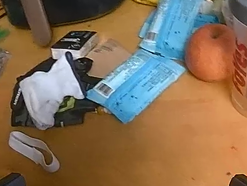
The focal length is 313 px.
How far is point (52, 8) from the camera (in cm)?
50.0
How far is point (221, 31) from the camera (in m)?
0.380
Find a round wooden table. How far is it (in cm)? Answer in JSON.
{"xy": [174, 166], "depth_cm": 34.6}
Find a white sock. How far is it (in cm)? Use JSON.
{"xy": [49, 88], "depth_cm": 38.7}
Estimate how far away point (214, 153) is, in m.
0.346
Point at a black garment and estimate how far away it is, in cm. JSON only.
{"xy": [20, 103], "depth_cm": 41.9}
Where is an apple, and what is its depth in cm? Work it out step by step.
Pixel: (210, 53)
Edge pixels: (205, 81), (214, 24)
Span in the image = √((214 - 205)² + (81 - 24)²) = 58 px
Actual span ≈ 7.6 cm
Distance from the camera = focal length × actual span / span in the image = 313 × 7.6 / 58 = 41.0 cm
